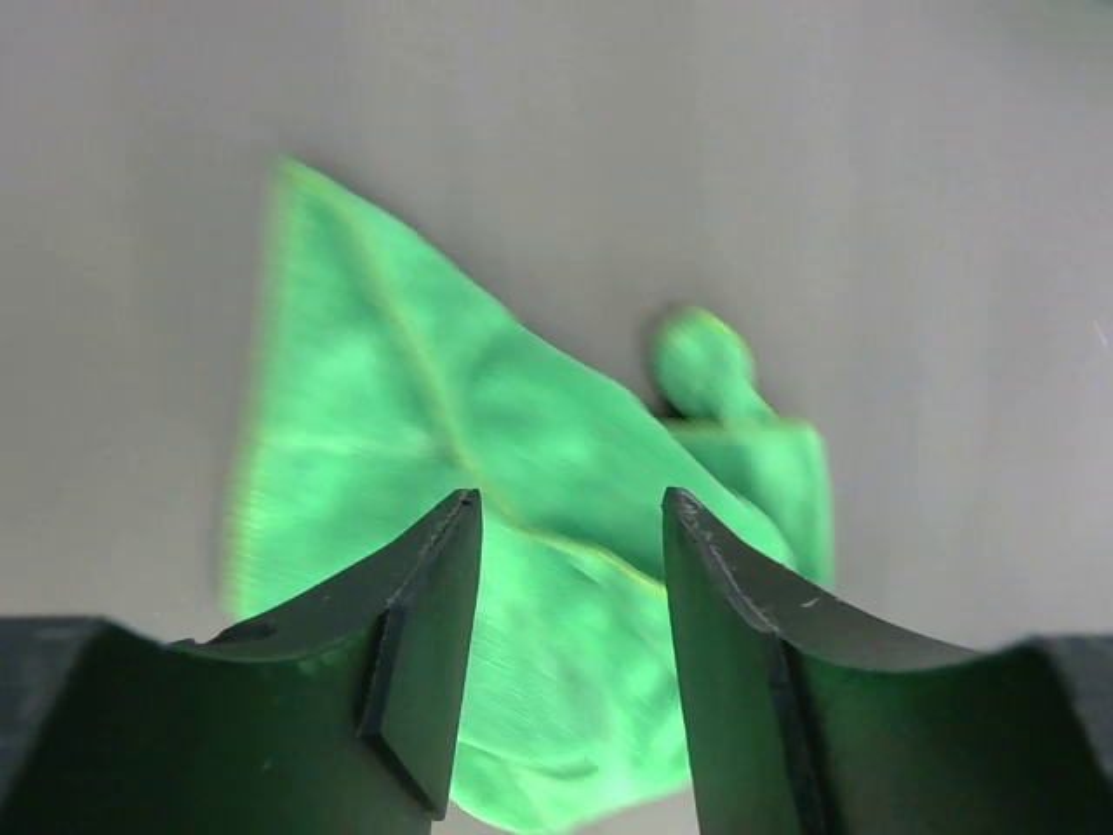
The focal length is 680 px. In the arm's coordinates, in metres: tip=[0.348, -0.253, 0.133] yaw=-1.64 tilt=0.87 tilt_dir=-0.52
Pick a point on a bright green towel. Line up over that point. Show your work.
Bright green towel: at (407, 392)
Spot straight below the gripper: (444, 446)
Offset right in the picture ≈ -0.010 m
Offset up in the picture ≈ 0.019 m
Picture right, in the arm's axes = (cos(yaw), sin(yaw)) = (cos(-1.64), sin(-1.64)) = (-0.069, -0.998)
Picture up, in the arm's axes = (-sin(yaw), cos(yaw)) = (0.998, -0.069)
Move = offset right * picture right + offset up * picture up = -0.010 * (-0.069, -0.998) + 0.019 * (0.998, -0.069) = (0.020, 0.009) m
Target = tip + move = (0.348, -0.253) + (0.020, 0.009) = (0.368, -0.244) m
Distance to move = sqrt(0.020^2 + 0.009^2) = 0.022 m
Lined up before moving (within 0.02 m)? 0.022 >= 0.02, so no
